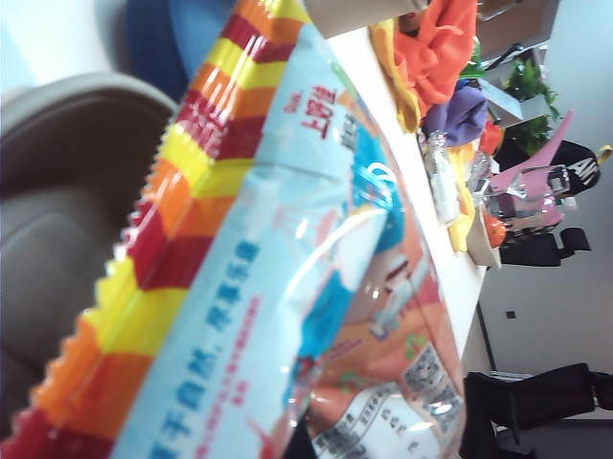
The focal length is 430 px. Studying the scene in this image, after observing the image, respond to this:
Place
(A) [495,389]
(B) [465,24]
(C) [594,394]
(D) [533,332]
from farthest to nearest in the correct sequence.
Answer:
(D) [533,332] > (A) [495,389] > (C) [594,394] > (B) [465,24]

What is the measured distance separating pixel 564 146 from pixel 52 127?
197.9cm

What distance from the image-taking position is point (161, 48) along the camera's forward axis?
18.8 centimetres

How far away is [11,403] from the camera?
0.428 ft

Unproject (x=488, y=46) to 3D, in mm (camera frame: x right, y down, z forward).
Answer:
(449, -479, 1134)

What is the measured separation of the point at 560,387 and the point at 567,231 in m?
1.347

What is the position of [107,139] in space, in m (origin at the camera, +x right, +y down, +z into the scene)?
(-0.068, -0.030, 0.144)

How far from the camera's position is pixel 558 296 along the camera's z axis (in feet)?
12.401

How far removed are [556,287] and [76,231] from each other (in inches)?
166.96

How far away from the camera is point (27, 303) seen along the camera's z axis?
0.141 m

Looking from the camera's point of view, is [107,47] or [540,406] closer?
[107,47]

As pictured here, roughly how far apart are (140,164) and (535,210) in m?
1.272

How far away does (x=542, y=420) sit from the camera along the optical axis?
2119mm

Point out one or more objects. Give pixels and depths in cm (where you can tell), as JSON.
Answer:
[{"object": "box", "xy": [56, 191], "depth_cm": 14.9}, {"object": "bag", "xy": [287, 267]}]

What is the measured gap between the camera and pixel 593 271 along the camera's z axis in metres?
3.585

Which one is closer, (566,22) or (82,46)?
(82,46)

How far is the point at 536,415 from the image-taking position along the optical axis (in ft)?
6.965

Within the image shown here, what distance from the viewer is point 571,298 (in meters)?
3.729
